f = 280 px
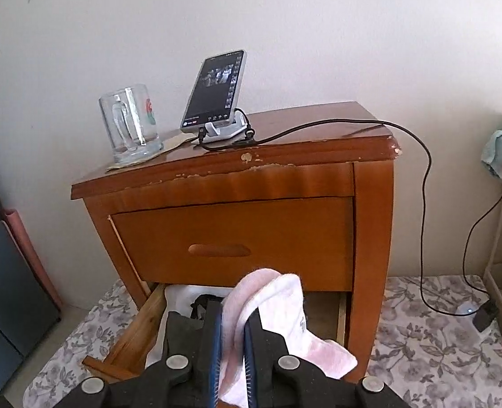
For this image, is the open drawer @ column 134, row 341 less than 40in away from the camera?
yes
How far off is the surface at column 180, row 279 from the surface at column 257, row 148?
about 11.1in
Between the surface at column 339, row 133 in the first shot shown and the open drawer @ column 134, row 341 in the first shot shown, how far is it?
about 18.2in
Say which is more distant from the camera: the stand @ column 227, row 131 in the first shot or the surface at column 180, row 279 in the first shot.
the surface at column 180, row 279 in the first shot
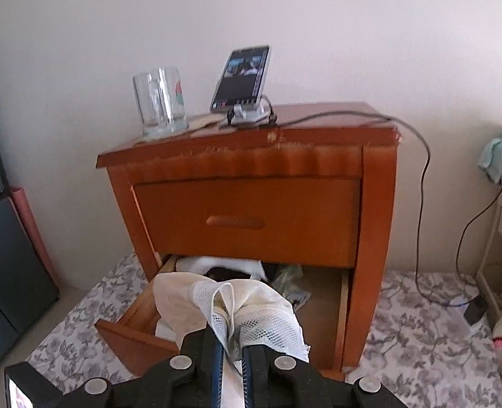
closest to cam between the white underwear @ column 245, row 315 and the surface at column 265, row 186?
the white underwear @ column 245, row 315
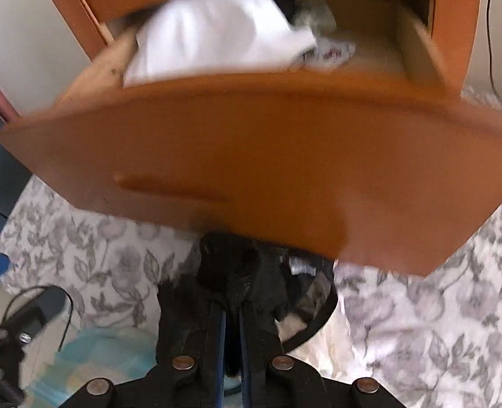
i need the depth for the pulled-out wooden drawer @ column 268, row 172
about 5.3in
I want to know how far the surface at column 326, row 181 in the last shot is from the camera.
about 5.0in
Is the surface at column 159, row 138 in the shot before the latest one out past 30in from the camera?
no
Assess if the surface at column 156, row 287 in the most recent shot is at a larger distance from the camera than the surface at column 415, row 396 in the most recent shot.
yes
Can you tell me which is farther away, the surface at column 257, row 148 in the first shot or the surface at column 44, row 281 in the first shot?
the surface at column 44, row 281 in the first shot
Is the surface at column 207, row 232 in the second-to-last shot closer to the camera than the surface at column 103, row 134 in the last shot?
no
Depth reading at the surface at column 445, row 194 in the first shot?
about 23.3in
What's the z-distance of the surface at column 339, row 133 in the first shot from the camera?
about 10.8in
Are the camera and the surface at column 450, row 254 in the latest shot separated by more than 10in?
no
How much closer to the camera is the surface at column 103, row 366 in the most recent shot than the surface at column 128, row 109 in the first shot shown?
7.7in
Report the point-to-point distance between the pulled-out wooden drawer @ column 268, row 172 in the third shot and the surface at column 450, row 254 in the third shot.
about 4.9in
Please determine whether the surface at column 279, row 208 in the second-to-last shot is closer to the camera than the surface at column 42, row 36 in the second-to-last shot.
yes
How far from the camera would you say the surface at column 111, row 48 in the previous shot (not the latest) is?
about 29.0in
